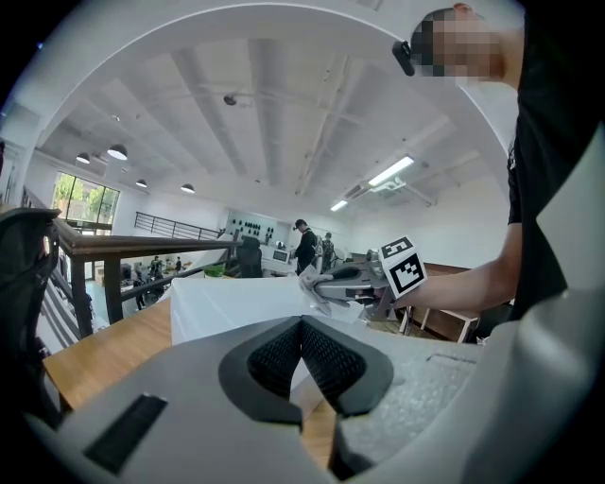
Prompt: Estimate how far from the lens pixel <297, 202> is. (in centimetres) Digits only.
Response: 571.7

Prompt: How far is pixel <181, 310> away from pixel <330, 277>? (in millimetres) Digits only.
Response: 263

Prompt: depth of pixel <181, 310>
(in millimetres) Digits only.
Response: 170

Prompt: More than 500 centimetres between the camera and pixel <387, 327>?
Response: No

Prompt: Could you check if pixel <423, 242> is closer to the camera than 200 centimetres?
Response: No

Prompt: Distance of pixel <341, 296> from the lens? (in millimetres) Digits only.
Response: 250

